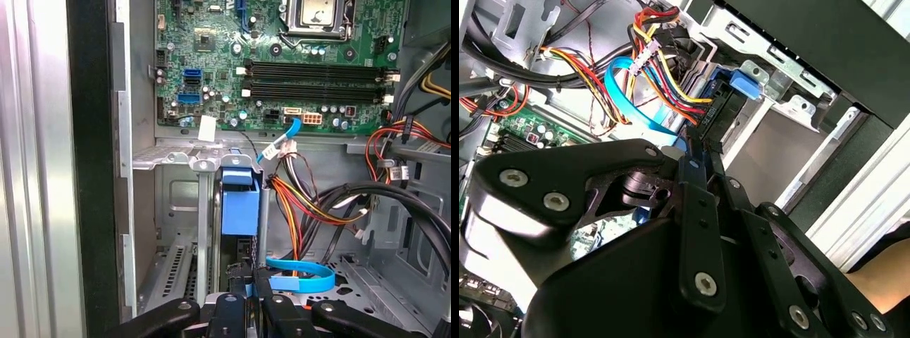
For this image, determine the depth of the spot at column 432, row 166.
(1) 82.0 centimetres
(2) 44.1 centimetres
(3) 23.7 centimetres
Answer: (3)
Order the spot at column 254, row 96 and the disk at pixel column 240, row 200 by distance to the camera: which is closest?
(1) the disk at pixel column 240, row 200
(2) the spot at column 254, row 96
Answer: (1)
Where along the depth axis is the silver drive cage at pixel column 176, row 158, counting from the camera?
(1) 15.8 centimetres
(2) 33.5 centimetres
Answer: (1)
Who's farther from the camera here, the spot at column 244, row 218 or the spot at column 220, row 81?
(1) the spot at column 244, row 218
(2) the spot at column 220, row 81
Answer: (2)
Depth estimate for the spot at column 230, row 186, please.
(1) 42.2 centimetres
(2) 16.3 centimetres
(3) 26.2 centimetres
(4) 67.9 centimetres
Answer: (2)
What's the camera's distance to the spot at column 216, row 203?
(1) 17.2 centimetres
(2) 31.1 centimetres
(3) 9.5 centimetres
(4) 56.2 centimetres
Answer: (1)
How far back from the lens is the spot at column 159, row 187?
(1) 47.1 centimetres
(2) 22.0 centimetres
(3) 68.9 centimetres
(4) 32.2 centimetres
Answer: (4)
